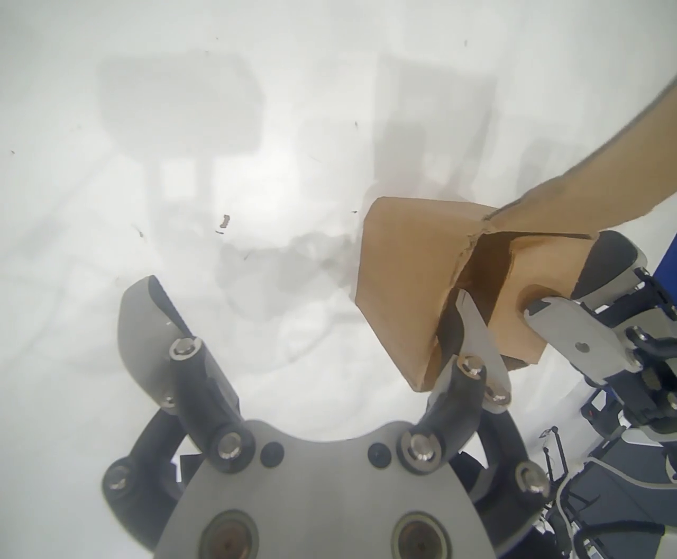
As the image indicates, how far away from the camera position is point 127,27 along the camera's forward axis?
9.6 centimetres

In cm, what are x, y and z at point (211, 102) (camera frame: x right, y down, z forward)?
(-5.6, -8.4, 11.7)

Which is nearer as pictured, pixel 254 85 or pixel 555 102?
pixel 254 85

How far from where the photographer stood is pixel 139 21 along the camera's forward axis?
96 mm

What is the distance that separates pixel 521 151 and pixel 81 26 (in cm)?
25.7

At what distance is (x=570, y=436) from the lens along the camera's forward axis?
246.0cm

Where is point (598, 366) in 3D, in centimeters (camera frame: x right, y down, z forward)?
(12.8, 4.1, 11.0)

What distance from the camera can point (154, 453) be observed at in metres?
0.072

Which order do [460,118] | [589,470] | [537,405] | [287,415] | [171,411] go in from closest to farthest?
1. [171,411]
2. [460,118]
3. [287,415]
4. [537,405]
5. [589,470]

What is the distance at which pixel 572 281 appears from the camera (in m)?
0.124

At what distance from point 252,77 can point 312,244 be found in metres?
0.090

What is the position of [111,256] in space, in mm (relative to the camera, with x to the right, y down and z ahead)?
(-118, -12, 132)

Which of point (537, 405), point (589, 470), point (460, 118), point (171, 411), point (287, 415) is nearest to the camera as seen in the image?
point (171, 411)

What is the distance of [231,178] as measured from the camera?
0.436 ft

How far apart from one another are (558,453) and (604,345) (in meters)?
3.587

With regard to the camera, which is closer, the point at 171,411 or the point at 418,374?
the point at 171,411

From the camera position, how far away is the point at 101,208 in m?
0.122

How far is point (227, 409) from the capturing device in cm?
6.9

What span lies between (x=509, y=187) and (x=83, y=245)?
0.899 feet

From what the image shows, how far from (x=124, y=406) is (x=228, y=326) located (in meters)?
0.100

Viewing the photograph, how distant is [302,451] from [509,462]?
5.8 cm

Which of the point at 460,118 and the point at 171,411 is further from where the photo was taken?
the point at 460,118

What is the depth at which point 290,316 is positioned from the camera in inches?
7.05
